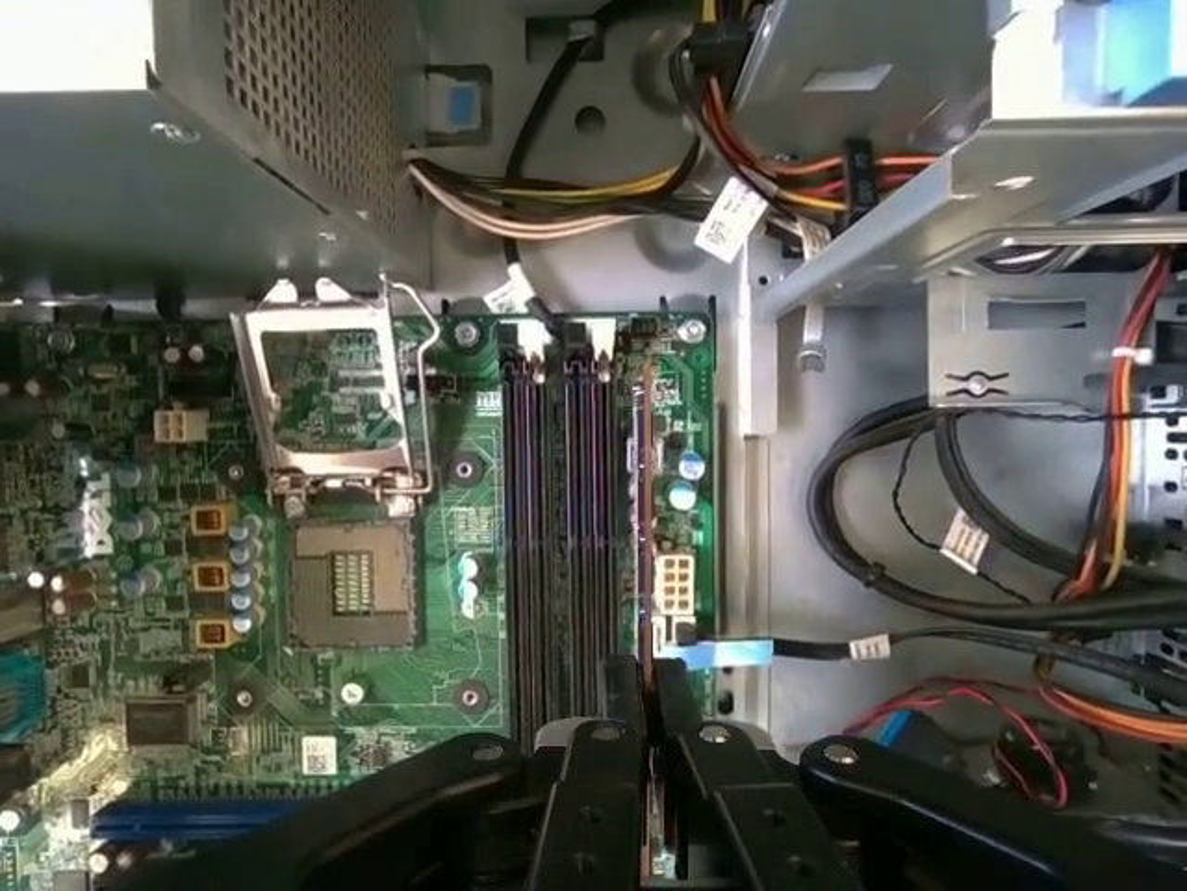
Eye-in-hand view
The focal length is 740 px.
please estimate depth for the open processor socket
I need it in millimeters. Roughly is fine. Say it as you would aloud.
two hundred thirty-eight millimetres
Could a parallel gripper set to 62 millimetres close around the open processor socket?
yes
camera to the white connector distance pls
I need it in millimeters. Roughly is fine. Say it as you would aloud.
two hundred twenty-eight millimetres
